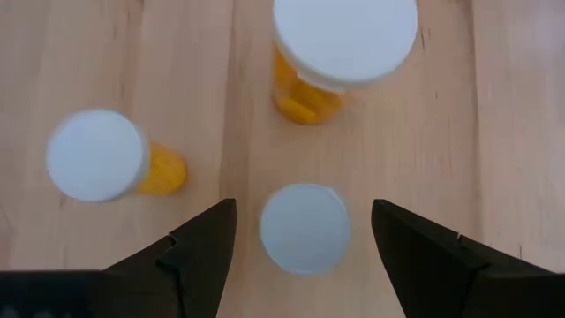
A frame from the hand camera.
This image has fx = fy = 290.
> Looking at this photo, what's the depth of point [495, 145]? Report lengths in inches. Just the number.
6.2
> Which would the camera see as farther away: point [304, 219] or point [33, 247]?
point [33, 247]
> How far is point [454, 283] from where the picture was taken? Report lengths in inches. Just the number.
2.5
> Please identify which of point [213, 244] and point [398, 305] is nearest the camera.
point [213, 244]
